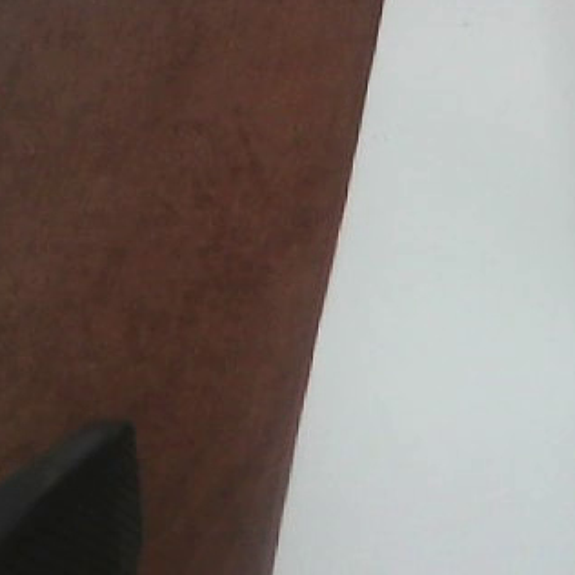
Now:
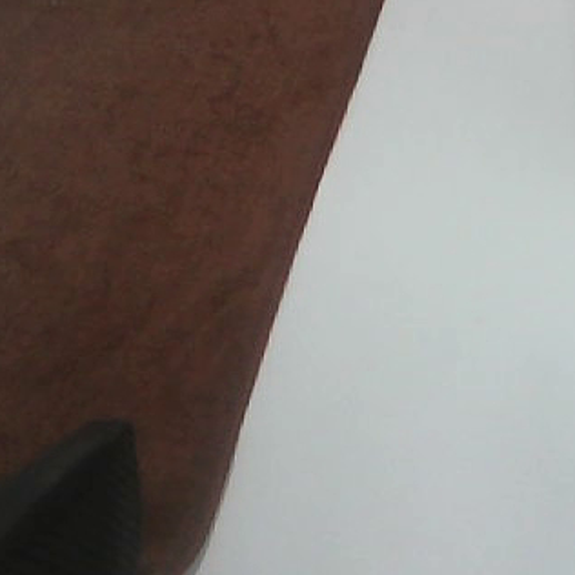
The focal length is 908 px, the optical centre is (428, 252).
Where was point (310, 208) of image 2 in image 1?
[307, 371]
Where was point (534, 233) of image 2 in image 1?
[531, 376]
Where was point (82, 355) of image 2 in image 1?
hidden
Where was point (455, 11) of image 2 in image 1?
[437, 108]
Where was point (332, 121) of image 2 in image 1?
[321, 261]
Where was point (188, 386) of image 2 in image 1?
out of view
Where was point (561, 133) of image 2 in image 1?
[552, 249]
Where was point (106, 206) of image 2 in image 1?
[108, 395]
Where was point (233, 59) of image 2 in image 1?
[217, 198]
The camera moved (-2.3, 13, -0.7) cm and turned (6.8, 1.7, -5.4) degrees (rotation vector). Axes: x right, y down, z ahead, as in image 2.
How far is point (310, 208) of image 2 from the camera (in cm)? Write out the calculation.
In image 1: (307, 371)
Lens distortion: small
With the camera's turn undone = (307, 371) rotated by (-6.8, -1.7, 5.4) degrees = (260, 470)
Shift in y = 470 - 208 = 262 px
Pixels from centre = 470 - 252 = 218 px
Depth = (focal length * move down - pixels from centre * move ahead) / shift = (908 * 13 - 218 * (-0.7)) / 262 = (11804 - (-152.6)) / 262 = 11956.6 / 262 = 45.6 cm
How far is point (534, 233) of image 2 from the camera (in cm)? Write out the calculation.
In image 1: (531, 376)
Lens distortion: small
With the camera's turn undone = (531, 376) rotated by (-6.8, -1.7, 5.4) degrees = (488, 496)
Shift in y = 496 - 233 = 263 px
Pixels from centre = 496 - 252 = 244 px
Depth = (focal length * move down - pixels from centre * move ahead) / shift = (908 * 13 - 244 * (-0.7)) / 263 = (11804 - (-170.8)) / 263 = 11974.8 / 263 = 45.5 cm
